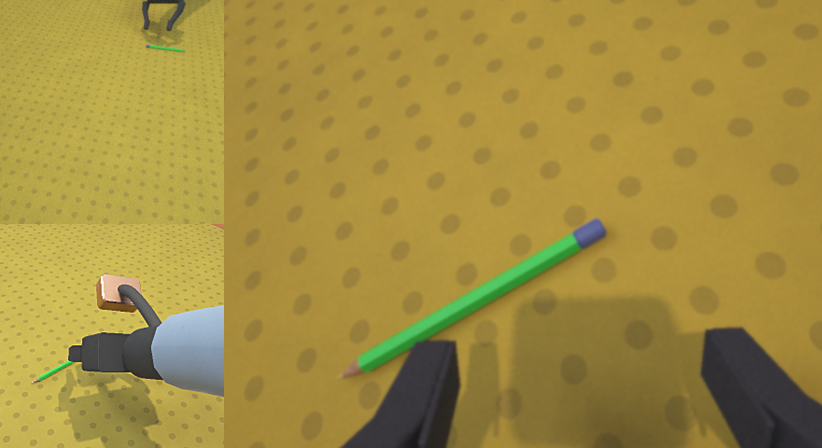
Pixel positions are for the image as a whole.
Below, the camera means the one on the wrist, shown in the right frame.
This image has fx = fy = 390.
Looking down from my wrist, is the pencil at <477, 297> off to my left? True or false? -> true
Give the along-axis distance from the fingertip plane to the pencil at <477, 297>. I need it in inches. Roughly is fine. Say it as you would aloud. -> two inches
